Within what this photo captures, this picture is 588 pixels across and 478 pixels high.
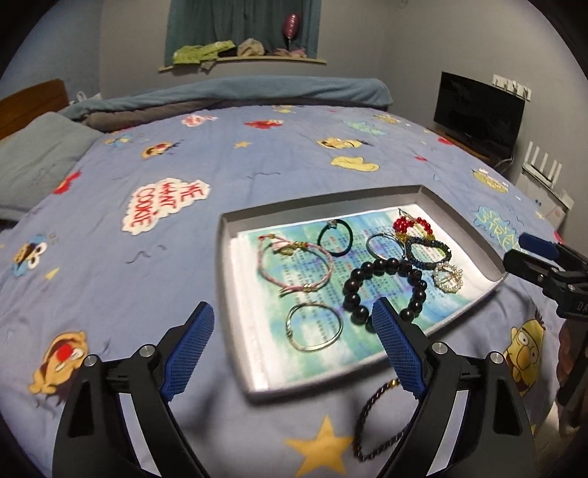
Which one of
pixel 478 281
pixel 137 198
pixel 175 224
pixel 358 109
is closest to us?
pixel 478 281

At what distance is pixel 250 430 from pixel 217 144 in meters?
0.57

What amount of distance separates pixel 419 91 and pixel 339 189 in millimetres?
2035

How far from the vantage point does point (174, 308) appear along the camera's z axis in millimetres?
186

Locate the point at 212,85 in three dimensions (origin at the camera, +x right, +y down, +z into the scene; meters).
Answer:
(-0.390, -0.747, 0.835)

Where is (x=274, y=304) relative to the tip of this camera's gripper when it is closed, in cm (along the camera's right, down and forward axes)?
(-1.7, 1.9, 6.4)

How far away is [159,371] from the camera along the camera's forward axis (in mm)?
61

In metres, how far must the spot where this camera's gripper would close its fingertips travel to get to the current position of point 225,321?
0.06

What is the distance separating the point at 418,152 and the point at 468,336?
0.55 meters

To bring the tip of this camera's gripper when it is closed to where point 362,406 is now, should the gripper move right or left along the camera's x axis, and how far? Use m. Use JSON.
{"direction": "right", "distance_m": 0.050}

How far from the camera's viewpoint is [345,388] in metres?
0.14

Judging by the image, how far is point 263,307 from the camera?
0.19 meters

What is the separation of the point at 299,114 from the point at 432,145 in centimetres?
51.5

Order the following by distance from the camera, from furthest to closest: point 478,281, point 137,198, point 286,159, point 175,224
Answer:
point 286,159 → point 137,198 → point 175,224 → point 478,281

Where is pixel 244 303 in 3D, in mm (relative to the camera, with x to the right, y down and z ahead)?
(-44, 53, 194)

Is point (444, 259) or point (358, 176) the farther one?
point (358, 176)

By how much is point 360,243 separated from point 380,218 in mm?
63

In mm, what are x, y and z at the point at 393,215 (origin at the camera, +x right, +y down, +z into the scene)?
(139, -39, 295)

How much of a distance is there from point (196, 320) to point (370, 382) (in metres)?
0.13

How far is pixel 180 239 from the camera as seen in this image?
0.25 meters

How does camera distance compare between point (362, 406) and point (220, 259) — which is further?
point (220, 259)

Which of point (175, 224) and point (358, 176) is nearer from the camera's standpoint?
point (175, 224)

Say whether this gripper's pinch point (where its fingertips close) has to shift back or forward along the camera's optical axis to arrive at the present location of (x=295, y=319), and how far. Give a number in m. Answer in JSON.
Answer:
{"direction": "forward", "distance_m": 0.053}

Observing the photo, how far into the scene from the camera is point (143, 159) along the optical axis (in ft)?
1.50

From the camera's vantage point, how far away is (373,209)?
11.87 inches

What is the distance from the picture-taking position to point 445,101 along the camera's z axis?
1.14 metres

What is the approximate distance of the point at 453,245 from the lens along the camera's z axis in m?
0.25
